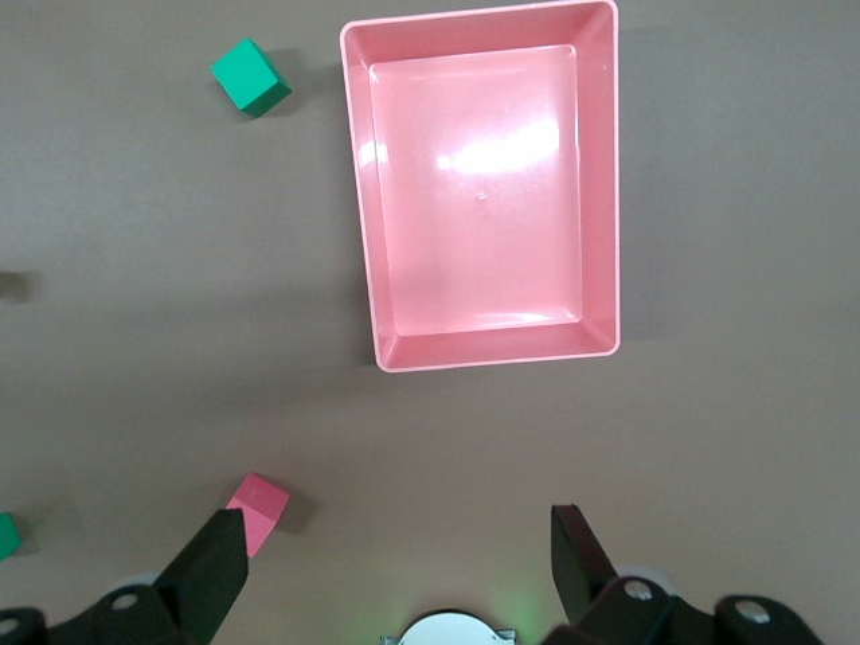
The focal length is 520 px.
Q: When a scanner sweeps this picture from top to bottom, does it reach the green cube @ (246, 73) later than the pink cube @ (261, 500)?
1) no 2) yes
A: 1) no
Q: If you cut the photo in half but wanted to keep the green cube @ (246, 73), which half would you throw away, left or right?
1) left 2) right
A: 2) right
